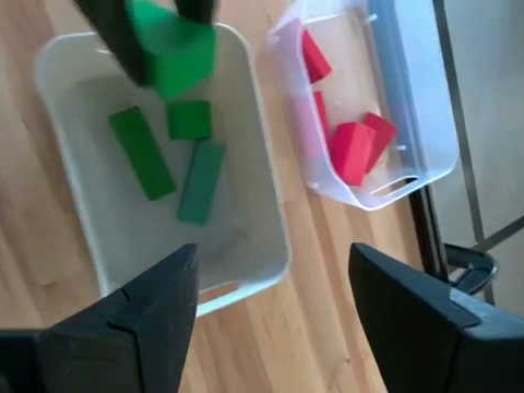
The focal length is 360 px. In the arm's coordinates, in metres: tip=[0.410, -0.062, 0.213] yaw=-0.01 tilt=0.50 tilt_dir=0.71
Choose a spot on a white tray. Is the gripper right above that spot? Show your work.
White tray: at (134, 233)
Spot straight below the gripper: (162, 208)
Offset right in the image ≈ -0.024 m
Offset up in the image ≈ -0.021 m
Image right, in the arm's axes = (cos(yaw), sin(yaw)) = (cos(-0.01), sin(-0.01)) = (1.000, -0.010)
Image up, in the arm's axes = (-sin(yaw), cos(yaw)) = (0.010, 1.000)
Move = offset right × image right + offset up × image up = -0.024 × (1.000, -0.010) + (-0.021) × (0.010, 1.000) = (-0.024, -0.021) m
Target = tip + move = (0.410, -0.062) + (-0.024, -0.021) = (0.386, -0.083) m
Distance to move = √((-0.024)² + (-0.021)²) = 0.032 m
Lined up (within 0.02 m)? 0.032 ≥ 0.02, so no
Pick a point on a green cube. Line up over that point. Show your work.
Green cube: at (127, 121)
Spot straight below the gripper: (162, 208)
Offset right in the image ≈ -0.031 m
Offset up in the image ≈ 0.073 m
Image right, in the arm's axes = (cos(yaw), sin(yaw)) = (cos(-0.01), sin(-0.01)) = (1.000, -0.010)
Image up, in the arm's axes = (-sin(yaw), cos(yaw)) = (0.010, 1.000)
Move = offset right × image right + offset up × image up = -0.031 × (1.000, -0.010) + 0.073 × (0.010, 1.000) = (-0.030, 0.073) m
Target = tip + move = (0.410, -0.062) + (-0.030, 0.073) = (0.380, 0.011) m
Distance to move = √((-0.030)² + 0.073²) = 0.079 m
Lined up before moving (within 0.02 m)? 0.079 ≥ 0.02, so no
